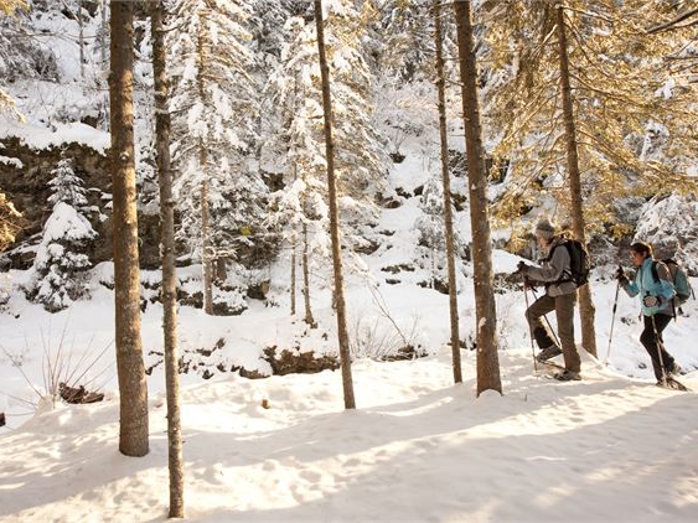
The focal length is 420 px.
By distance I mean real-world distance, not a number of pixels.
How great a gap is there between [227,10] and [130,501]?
1612 cm

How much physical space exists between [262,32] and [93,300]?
16.6m

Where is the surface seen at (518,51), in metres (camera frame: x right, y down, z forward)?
(3.14, -3.88, 7.81)

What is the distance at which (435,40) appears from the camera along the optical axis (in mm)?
8154

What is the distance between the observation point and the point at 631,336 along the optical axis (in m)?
16.3

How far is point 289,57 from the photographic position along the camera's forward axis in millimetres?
15689

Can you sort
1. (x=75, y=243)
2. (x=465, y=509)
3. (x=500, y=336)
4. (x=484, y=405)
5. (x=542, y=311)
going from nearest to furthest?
(x=465, y=509)
(x=484, y=405)
(x=542, y=311)
(x=500, y=336)
(x=75, y=243)

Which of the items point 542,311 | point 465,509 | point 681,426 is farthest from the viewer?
point 542,311

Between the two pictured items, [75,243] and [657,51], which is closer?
[657,51]

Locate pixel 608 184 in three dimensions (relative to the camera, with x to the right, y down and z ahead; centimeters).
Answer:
(553, -165, 904)

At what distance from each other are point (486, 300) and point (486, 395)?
1.51 metres

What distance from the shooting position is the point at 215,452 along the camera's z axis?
5.46 m

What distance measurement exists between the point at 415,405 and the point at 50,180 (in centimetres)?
1930

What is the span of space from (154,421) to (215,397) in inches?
49.8

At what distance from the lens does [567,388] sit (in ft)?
23.1

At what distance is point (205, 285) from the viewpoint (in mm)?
17232

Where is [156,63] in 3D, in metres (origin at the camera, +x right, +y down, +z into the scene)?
(-2.00, -2.06, 4.39)

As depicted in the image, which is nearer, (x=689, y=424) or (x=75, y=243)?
(x=689, y=424)

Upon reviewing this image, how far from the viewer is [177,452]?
4.23 meters

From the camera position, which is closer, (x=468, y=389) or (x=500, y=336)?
(x=468, y=389)

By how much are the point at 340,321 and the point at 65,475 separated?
13.5ft

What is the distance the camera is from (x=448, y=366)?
30.8 feet

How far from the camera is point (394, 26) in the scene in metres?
8.53
